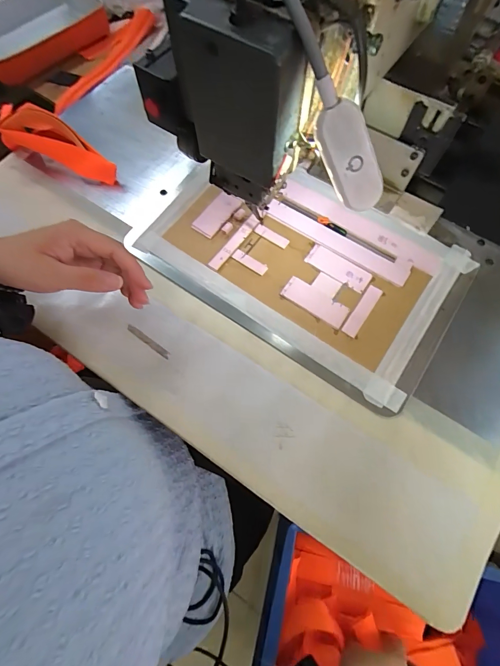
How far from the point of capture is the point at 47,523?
0.207 metres

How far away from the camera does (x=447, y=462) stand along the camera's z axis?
13.18 inches

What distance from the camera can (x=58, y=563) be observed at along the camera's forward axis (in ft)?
0.640

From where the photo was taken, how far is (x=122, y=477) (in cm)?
25.2

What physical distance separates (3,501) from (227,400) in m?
0.202

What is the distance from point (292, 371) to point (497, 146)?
19.79 inches

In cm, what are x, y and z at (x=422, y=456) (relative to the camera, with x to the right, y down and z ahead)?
(17.2, 12.3, 33.5)

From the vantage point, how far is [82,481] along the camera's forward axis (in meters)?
0.237

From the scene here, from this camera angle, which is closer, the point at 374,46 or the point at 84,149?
the point at 374,46

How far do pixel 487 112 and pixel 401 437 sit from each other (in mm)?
536

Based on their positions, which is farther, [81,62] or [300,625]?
[81,62]

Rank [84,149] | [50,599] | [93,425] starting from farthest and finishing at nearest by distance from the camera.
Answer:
[84,149] > [93,425] > [50,599]

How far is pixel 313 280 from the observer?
41.3 centimetres

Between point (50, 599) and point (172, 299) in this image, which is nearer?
point (50, 599)

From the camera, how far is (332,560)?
1.694ft

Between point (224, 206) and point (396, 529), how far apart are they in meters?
0.411

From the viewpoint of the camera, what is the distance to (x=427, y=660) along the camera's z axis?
0.476m

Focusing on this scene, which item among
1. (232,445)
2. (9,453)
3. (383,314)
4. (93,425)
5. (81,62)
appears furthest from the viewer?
(81,62)

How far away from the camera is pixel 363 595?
1.600 feet

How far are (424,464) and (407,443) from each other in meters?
0.024

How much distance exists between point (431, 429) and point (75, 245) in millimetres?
388

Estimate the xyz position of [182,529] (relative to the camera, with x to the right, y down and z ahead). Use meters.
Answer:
(-0.070, 0.204, 0.351)

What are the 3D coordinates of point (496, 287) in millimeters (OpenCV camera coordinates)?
(331, -60, 455)
